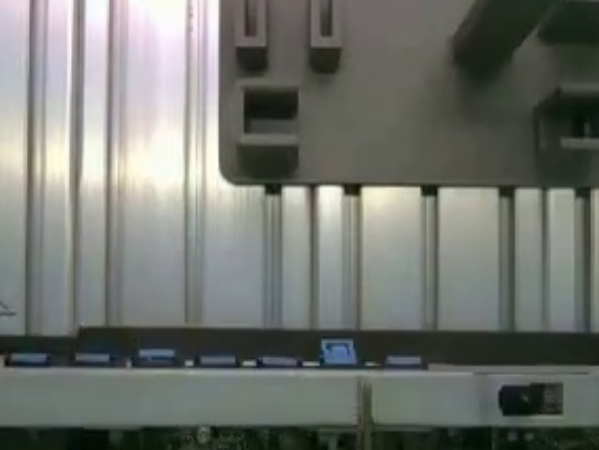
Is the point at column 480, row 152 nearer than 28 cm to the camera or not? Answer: Nope.
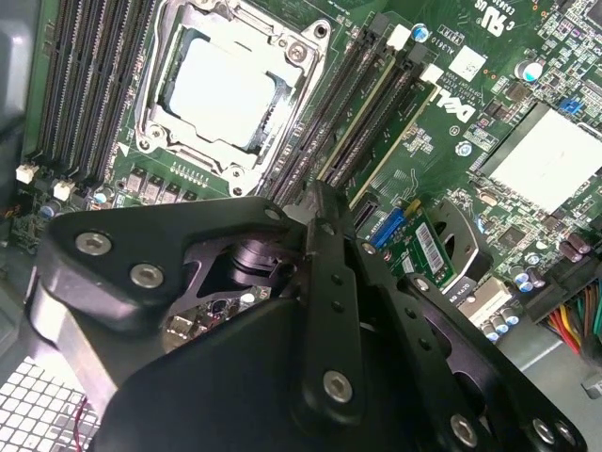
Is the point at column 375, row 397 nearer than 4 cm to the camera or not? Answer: Nope.
